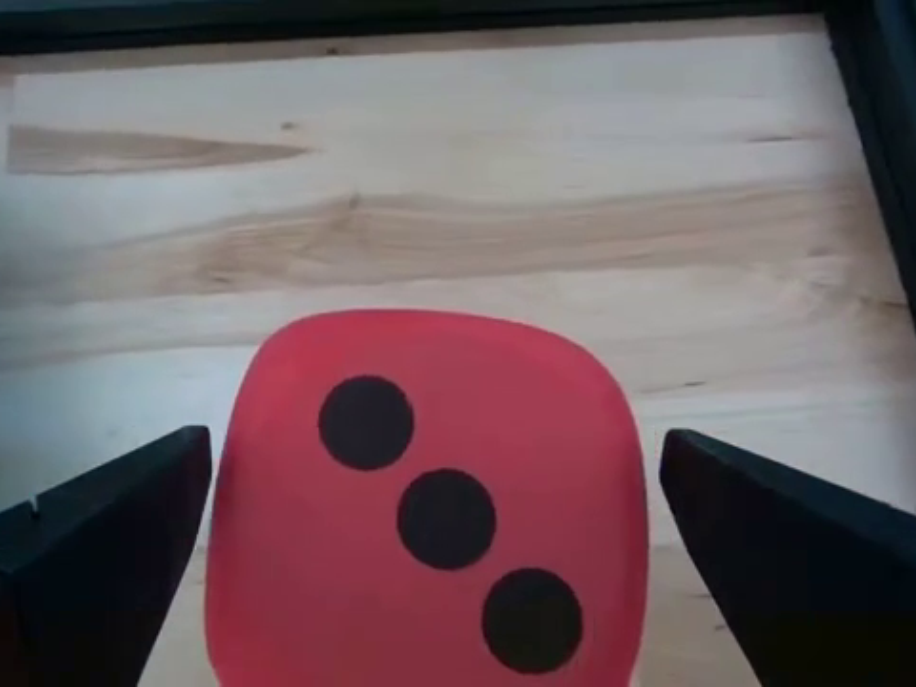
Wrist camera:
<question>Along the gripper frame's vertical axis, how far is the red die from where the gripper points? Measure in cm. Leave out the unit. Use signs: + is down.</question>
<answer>1.2</answer>
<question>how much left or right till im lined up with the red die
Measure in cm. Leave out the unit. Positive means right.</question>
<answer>-0.2</answer>
